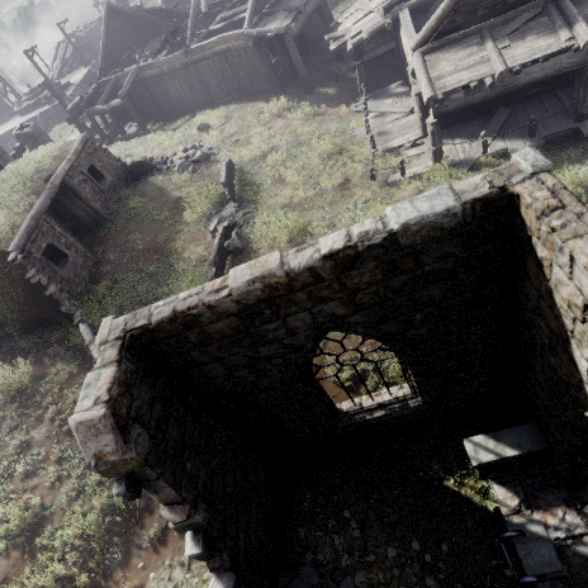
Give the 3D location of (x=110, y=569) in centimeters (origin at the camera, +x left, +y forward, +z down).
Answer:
(395, 864, 591)

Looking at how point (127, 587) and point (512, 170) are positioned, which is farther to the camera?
point (127, 587)

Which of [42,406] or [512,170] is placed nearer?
[512,170]

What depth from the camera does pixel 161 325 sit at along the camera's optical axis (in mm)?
5487

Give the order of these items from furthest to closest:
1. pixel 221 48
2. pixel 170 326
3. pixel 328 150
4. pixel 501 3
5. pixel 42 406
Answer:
1. pixel 221 48
2. pixel 328 150
3. pixel 501 3
4. pixel 42 406
5. pixel 170 326

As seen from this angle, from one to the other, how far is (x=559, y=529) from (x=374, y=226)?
234 inches

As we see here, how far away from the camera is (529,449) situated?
6.88 meters

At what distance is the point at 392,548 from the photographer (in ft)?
24.3

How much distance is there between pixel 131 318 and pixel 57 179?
13268 mm

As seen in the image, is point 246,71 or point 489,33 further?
point 246,71

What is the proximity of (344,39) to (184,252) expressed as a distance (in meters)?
12.8

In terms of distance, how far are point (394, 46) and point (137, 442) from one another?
24167 millimetres

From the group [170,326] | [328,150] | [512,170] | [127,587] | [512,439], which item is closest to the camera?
[512,170]

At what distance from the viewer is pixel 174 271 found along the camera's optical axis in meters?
14.8

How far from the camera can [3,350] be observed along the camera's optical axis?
1365 cm

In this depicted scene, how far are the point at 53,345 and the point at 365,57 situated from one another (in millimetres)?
21486

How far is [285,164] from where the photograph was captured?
18.5 metres

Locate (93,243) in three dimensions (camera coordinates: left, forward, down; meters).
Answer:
(8.48, 16.85, -2.13)

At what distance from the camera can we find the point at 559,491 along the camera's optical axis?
22.9 feet

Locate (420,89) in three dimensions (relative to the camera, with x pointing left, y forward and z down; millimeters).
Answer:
(-4334, 14104, -7093)

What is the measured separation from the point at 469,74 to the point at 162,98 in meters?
21.2

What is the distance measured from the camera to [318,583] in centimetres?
731

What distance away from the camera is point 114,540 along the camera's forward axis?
8.82m
